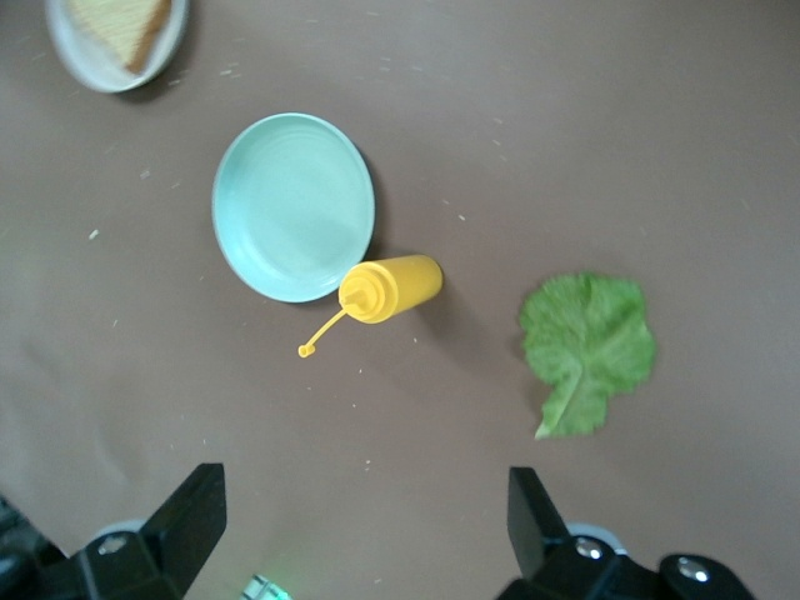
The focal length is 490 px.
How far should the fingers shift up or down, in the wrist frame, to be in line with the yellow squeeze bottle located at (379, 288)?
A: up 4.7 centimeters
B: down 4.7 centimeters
A

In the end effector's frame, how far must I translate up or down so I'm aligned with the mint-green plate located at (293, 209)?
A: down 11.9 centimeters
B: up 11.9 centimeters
B

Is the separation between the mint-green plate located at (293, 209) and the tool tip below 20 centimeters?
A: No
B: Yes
A

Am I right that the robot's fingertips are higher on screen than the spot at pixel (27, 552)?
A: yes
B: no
A

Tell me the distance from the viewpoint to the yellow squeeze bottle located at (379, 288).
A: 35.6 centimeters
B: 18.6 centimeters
A

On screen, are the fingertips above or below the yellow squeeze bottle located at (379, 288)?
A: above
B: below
B

